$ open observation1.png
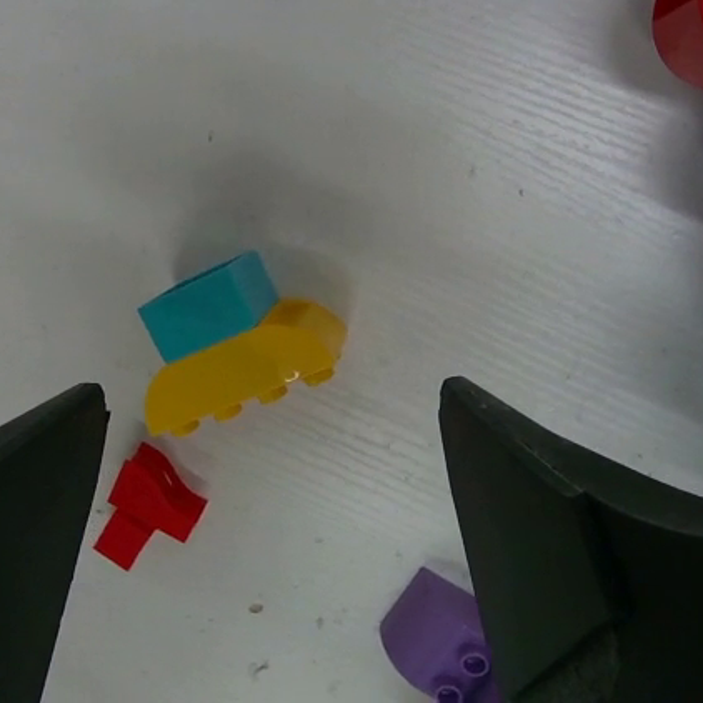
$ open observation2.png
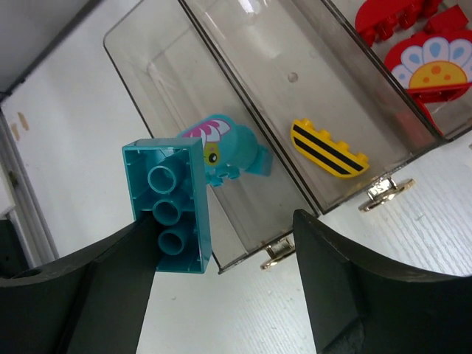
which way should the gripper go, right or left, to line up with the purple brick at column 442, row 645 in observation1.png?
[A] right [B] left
[A] right
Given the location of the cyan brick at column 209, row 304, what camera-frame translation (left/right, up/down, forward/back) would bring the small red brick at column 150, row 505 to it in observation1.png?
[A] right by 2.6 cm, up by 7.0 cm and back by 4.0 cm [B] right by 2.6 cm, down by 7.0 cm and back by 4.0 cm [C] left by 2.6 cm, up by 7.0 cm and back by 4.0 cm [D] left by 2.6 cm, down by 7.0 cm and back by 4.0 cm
[A] right by 2.6 cm, up by 7.0 cm and back by 4.0 cm
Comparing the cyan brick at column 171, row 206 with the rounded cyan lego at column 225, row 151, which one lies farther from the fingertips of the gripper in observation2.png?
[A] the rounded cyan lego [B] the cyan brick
[A] the rounded cyan lego
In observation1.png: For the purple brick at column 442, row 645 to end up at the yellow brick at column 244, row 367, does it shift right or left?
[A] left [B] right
[A] left
